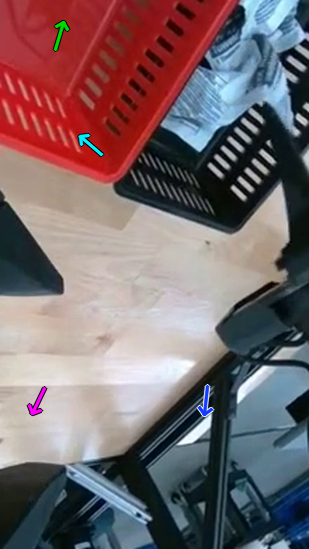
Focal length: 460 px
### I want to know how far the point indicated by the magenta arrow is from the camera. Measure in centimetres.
~46 centimeters.

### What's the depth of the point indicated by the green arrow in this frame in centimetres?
~22 centimeters.

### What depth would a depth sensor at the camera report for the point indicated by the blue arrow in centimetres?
~66 centimeters.

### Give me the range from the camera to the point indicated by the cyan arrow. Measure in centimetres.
~23 centimeters.

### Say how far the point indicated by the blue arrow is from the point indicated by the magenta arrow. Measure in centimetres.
~29 centimeters.

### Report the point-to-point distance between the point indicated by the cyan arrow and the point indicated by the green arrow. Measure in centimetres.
~5 centimeters.

